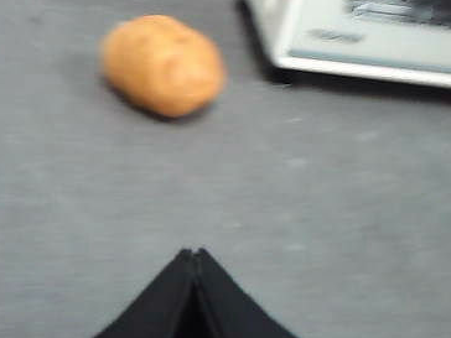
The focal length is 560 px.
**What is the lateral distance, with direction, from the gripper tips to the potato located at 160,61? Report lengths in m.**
left 0.022 meters

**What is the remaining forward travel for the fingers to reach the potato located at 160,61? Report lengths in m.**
0.250 meters

